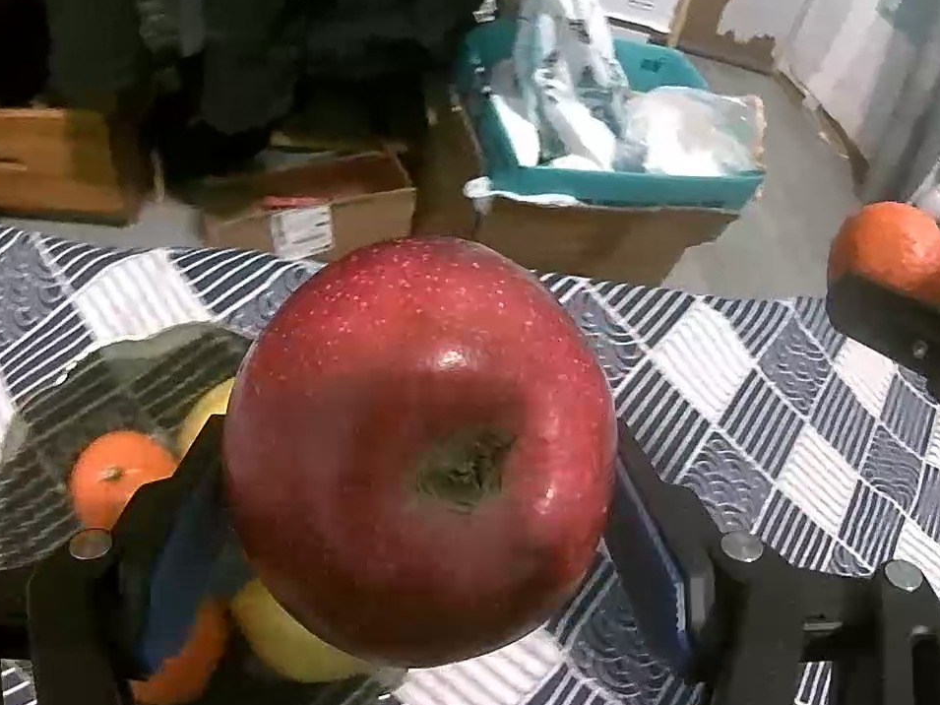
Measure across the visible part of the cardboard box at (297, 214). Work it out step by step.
True span ≈ 28.0 cm
Edge pixels: (204, 233), (414, 191)
Span in pixels = √((414 − 204)² + (233 − 191)²) = 214 px
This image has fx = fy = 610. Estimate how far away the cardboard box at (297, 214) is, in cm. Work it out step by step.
Depth = focal length × true span / span in pixels = 610 × 28.0 / 214 = 79.8 cm
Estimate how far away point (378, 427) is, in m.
0.073
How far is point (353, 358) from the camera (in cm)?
7.7
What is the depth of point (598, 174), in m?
0.582
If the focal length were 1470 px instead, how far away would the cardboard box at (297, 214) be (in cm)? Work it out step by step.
Depth = focal length × true span / span in pixels = 1470 × 28.0 / 214 = 192.3 cm
